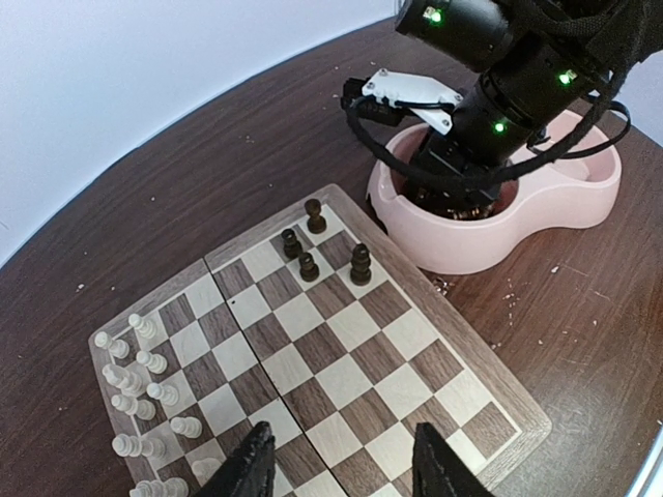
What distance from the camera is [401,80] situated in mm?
245

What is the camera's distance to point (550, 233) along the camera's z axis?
0.310 m

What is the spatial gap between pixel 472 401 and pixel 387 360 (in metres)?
0.068

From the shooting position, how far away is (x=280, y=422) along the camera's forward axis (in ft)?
0.728

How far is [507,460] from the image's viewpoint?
19.3cm

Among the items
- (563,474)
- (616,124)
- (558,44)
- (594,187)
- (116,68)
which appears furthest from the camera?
(616,124)

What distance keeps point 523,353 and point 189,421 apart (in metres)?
0.264

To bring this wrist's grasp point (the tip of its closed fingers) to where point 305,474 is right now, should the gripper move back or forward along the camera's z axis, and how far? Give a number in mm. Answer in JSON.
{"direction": "forward", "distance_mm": 109}

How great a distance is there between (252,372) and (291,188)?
0.659 ft

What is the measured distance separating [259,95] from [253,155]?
0.142 m

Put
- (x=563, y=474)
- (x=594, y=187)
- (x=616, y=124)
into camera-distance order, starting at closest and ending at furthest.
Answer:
1. (x=563, y=474)
2. (x=594, y=187)
3. (x=616, y=124)

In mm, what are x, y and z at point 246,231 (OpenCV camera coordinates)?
(-86, -25, 309)

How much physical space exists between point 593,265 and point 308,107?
1.309ft

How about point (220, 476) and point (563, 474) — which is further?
point (563, 474)

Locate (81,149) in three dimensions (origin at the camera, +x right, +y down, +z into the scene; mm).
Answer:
(-386, -162, 402)

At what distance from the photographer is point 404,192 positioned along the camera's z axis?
1.020 ft

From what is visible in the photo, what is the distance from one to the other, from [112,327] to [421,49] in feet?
2.000

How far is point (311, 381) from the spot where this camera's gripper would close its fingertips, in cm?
14.8

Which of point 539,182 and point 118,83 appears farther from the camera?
point 118,83

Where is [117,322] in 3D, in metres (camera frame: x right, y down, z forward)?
(-0.205, 0.058, 0.272)

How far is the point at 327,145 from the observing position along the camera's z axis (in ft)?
1.309

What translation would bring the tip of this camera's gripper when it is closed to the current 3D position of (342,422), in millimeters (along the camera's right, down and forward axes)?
(0, 58, 126)

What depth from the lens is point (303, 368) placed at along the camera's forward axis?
24.2 centimetres

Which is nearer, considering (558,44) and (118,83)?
(558,44)

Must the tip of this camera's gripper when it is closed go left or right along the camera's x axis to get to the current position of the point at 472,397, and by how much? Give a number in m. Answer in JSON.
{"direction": "right", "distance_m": 0.091}

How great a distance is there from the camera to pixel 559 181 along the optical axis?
0.905 feet

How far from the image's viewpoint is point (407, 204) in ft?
0.913
